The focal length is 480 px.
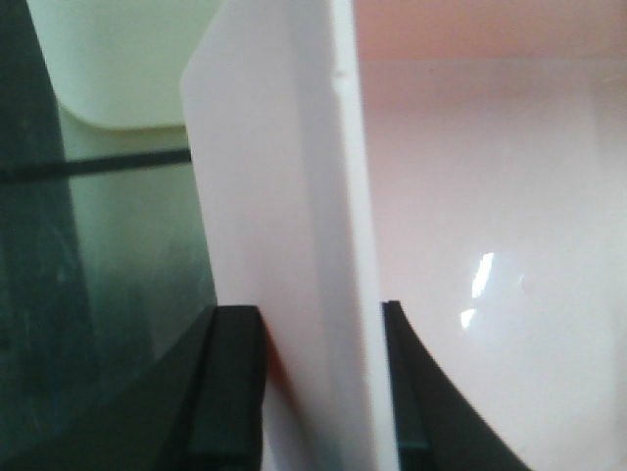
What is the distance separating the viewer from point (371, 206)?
182 mm

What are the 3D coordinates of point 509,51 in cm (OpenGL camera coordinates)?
(9.6, 7.5, -22.6)

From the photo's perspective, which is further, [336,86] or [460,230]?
[460,230]

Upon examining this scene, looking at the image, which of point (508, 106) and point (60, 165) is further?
point (60, 165)

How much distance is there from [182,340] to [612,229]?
0.236 metres

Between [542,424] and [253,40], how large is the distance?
23.4 cm

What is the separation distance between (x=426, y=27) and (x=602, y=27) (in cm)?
8.9

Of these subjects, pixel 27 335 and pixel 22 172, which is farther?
pixel 22 172

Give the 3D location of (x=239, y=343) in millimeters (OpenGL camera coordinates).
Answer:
(-12, -25, -92)

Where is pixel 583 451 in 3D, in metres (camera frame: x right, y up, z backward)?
(0.130, -0.111, -0.225)

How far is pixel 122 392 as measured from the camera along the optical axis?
75mm

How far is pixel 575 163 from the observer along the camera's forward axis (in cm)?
24.4

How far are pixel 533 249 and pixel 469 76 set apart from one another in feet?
0.306

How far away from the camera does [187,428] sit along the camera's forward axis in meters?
0.070

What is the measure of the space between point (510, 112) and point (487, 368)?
0.123m

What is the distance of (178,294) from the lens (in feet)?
1.119

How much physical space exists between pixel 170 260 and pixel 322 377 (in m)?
0.288

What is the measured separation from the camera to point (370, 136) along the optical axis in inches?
7.49

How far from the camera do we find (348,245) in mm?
71

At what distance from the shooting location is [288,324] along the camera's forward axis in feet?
0.314

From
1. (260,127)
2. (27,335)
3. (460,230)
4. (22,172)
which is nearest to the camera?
(260,127)

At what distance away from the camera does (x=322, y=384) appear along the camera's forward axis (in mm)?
84

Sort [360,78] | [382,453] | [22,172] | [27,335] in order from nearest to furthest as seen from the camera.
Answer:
[382,453]
[360,78]
[27,335]
[22,172]
